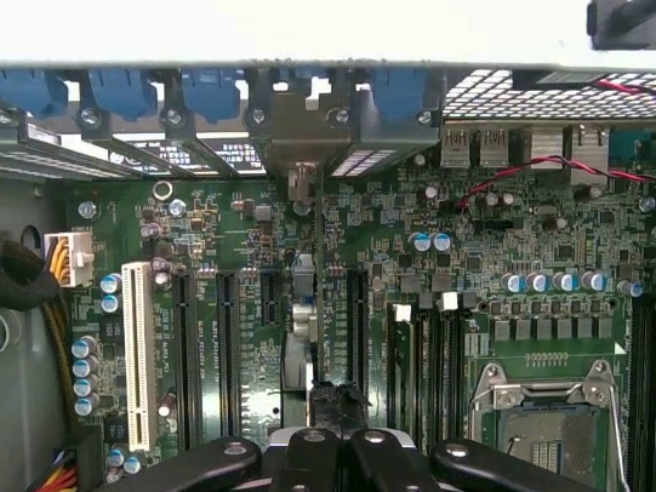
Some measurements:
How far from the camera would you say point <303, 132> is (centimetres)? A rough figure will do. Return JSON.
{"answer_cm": 12}
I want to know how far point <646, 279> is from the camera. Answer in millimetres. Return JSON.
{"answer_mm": 240}
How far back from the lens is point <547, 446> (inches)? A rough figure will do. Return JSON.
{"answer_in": 9}
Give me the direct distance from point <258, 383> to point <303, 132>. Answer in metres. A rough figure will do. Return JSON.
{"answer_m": 0.15}
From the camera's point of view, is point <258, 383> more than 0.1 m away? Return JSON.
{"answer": true}
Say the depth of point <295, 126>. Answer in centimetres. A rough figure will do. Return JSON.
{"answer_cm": 12}
